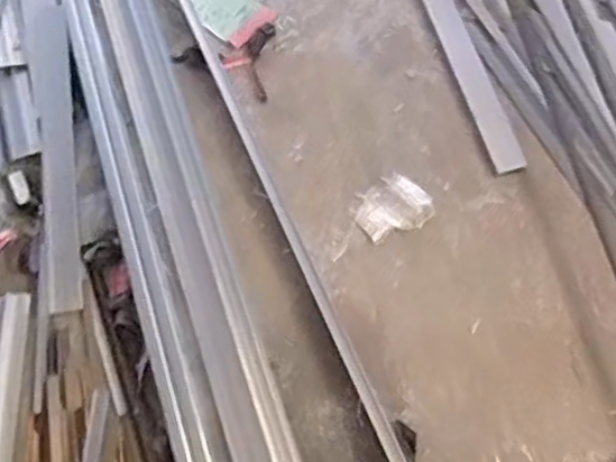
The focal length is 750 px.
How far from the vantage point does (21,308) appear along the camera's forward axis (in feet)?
4.522

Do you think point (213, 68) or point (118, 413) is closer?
point (118, 413)

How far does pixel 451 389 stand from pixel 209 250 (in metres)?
0.505

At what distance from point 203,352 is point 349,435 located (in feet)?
0.954

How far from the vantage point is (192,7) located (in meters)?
1.627

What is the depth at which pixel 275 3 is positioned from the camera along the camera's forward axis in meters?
1.653

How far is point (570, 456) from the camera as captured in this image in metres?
1.301

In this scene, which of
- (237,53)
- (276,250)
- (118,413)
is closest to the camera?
(118,413)

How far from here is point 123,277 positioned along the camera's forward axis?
1.385 m

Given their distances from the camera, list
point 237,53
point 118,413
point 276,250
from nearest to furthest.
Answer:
point 118,413, point 276,250, point 237,53

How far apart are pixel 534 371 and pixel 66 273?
877 mm

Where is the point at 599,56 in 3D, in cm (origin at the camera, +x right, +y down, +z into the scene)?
(60.3, -36.2, 155.8)

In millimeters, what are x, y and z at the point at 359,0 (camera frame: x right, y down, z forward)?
(114, -513, 1650)

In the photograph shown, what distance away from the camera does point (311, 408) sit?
1311mm

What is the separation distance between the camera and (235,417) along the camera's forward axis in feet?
4.255

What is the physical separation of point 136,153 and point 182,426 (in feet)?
1.790

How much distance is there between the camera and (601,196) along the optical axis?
4.762 feet

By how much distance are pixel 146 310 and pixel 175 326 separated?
0.066m

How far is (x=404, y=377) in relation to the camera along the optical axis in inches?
53.51

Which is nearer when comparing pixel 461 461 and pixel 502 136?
pixel 461 461

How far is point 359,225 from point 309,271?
0.444 feet

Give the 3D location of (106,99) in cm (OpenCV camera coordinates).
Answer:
(-41.6, -27.2, 151.6)

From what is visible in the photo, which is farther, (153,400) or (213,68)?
(213,68)
